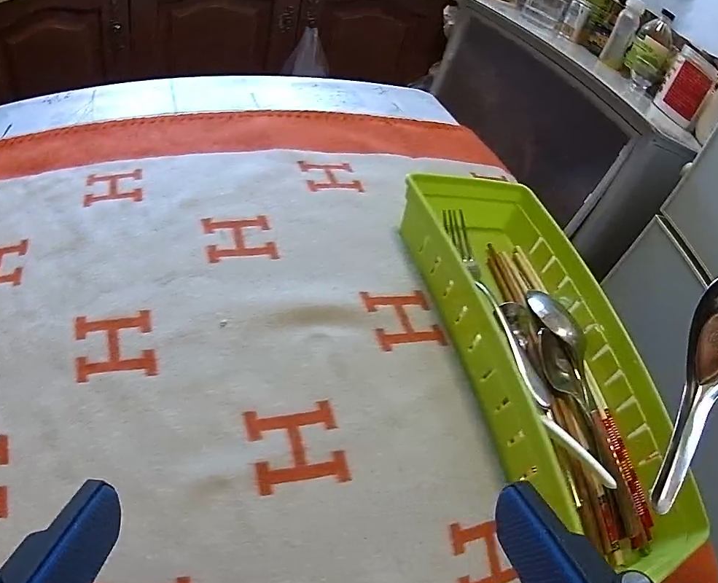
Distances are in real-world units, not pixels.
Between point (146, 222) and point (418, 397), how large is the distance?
0.216 m

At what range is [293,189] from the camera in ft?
1.129

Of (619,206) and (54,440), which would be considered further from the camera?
(619,206)

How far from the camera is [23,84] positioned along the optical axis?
0.704 metres

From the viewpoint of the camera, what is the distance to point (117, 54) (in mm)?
769

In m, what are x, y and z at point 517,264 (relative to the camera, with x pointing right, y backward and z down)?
(0.129, -0.349, -0.024)

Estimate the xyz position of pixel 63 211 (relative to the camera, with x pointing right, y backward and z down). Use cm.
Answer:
(-21.4, -27.7, -6.8)

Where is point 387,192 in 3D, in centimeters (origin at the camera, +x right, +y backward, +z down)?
(2.5, -37.2, -8.4)

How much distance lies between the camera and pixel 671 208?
56.6 cm

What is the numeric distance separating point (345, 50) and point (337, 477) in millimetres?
1026

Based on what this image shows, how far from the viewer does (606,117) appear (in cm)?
63.7

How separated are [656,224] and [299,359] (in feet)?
2.086

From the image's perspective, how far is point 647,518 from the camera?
0.729 feet

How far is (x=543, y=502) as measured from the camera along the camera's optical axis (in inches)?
3.71

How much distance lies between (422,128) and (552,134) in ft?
1.402

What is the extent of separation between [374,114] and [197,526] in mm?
434

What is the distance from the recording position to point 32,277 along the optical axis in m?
0.234

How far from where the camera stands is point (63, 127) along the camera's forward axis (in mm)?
348

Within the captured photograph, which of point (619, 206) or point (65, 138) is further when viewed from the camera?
point (619, 206)

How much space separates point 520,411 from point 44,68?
1.051m

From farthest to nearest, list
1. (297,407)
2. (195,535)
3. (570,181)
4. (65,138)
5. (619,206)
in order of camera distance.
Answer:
(570,181) > (619,206) > (65,138) > (297,407) > (195,535)

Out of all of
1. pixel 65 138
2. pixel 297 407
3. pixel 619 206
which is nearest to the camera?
pixel 297 407

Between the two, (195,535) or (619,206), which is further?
(619,206)
